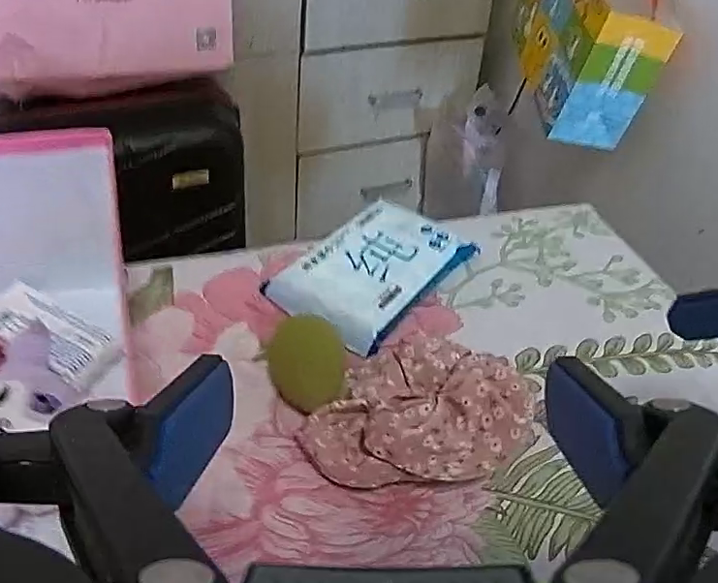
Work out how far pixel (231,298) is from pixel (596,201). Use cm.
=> ~73 cm.
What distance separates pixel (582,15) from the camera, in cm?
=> ~78 cm.
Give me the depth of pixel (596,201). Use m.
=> ~1.01 m.
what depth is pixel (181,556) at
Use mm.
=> ~68 mm.
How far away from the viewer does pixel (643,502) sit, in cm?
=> ~7 cm.
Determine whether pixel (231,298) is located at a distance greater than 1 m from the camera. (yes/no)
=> No.
